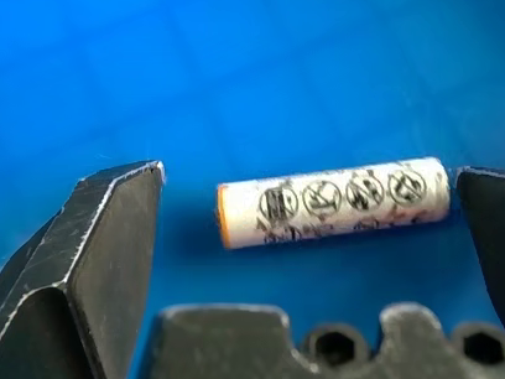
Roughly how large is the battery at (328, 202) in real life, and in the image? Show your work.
True size: about 4.9 cm
Opposite edges: (218, 217), (449, 187)
Size in pixels = sqrt((449 - 218)^2 + (217 - 187)^2) = 233 px
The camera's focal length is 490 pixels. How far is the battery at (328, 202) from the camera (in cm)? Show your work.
Depth = focal length * true size / size in pixels = 490 * 4.9 / 233 = 10.3 cm
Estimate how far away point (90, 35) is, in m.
0.130
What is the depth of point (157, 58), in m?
0.128
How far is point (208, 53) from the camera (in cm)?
12.8
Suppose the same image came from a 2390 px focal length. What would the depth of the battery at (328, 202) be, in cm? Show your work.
Depth = focal length * true size / size in pixels = 2390 * 4.9 / 233 = 50.3 cm
